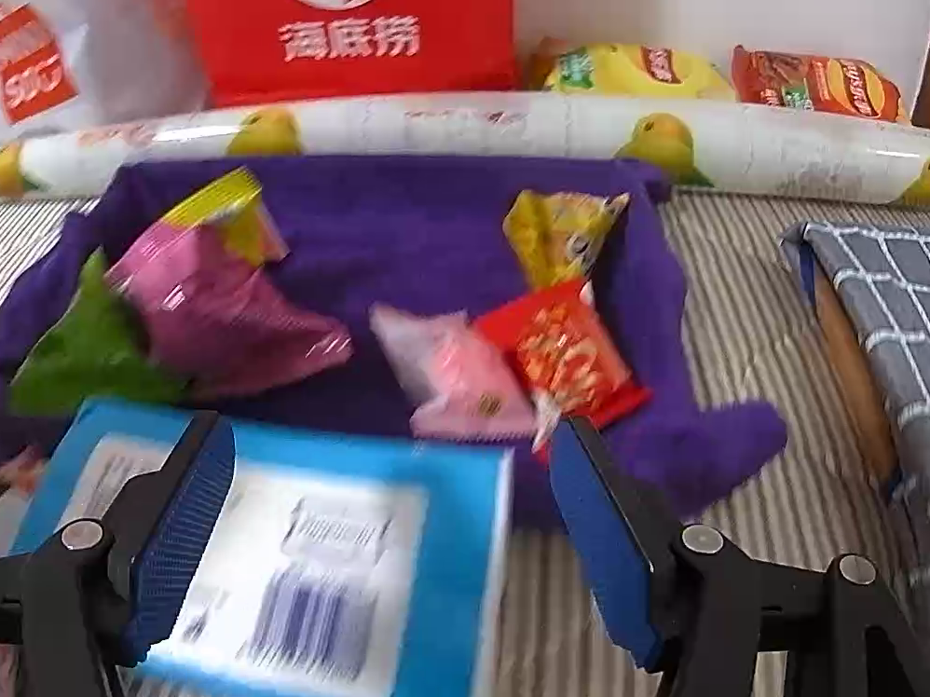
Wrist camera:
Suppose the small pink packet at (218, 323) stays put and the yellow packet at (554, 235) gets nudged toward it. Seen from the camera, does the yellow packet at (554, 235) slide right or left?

Left

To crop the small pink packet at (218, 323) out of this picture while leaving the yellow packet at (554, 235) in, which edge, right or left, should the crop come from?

Left

